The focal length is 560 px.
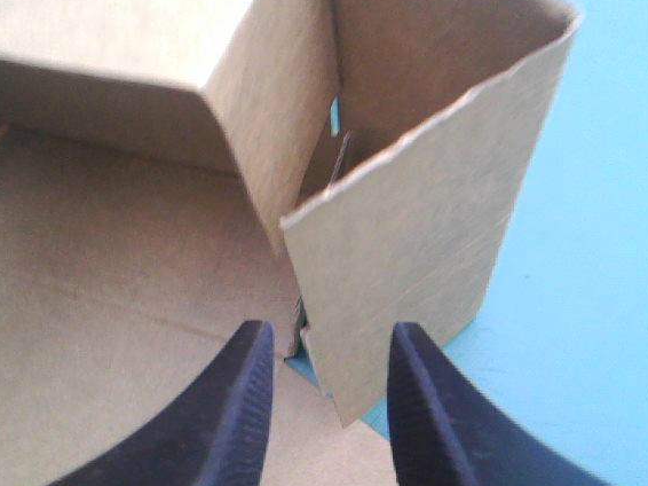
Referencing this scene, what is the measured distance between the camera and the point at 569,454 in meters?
0.29

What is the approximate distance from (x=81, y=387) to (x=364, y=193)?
26.0 centimetres

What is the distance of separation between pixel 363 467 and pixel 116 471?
246 mm

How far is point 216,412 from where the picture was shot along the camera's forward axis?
84 millimetres

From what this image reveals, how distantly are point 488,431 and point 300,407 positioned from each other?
239 mm

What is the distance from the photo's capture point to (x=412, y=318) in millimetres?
242

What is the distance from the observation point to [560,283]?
316 mm

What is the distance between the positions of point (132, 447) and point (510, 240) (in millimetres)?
288

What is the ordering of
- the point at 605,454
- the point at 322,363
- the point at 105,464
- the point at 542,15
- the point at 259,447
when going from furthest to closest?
1. the point at 605,454
2. the point at 322,363
3. the point at 542,15
4. the point at 259,447
5. the point at 105,464

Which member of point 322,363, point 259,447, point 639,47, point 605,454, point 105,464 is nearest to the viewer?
point 105,464

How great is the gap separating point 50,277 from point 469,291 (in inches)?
10.15

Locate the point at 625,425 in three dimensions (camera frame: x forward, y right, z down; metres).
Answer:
(0.289, 0.150, 0.091)

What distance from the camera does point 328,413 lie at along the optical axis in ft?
1.00

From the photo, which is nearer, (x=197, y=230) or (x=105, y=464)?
(x=105, y=464)

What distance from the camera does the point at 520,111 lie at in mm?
168

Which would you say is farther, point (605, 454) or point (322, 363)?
point (605, 454)

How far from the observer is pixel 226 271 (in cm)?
34.2

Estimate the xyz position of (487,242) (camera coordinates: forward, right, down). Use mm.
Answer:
(232, 67, 0)

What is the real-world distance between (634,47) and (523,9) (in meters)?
0.23

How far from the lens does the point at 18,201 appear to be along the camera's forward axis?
1.259 feet

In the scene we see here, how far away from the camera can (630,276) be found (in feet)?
1.02

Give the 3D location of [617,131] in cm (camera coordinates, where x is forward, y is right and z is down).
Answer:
(34.1, 17.7, -6.8)

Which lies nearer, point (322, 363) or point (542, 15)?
point (542, 15)
